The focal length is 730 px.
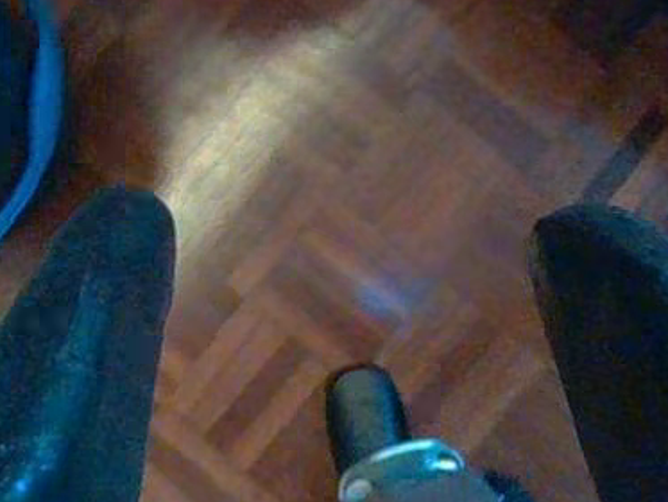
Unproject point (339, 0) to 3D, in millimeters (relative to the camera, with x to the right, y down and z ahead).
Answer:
(5, -225, 645)

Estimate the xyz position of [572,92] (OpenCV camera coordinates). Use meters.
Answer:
(0.213, -0.142, 0.653)

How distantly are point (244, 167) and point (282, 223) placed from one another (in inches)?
2.41

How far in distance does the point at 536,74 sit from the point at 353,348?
0.975 feet

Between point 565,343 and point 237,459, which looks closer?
point 565,343

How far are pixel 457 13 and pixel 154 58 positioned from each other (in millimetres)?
278

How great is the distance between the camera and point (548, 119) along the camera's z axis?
2.152 ft

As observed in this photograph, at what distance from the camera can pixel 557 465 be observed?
27.00 inches

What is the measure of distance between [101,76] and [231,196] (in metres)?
0.165

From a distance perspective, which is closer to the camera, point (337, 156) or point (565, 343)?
point (565, 343)

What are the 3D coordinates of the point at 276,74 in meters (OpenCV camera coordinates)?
(-0.053, -0.160, 0.653)

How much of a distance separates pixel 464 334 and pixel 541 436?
116mm

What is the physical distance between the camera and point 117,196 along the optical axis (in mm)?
97

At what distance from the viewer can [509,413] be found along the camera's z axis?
682 mm

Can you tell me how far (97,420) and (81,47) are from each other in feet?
2.161

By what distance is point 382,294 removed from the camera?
2.205 feet

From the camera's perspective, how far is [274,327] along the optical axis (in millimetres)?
677

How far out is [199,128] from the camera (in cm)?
66.0

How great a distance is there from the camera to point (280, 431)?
2.250 ft

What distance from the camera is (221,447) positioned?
2.257 feet

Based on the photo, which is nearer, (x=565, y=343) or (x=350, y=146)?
(x=565, y=343)
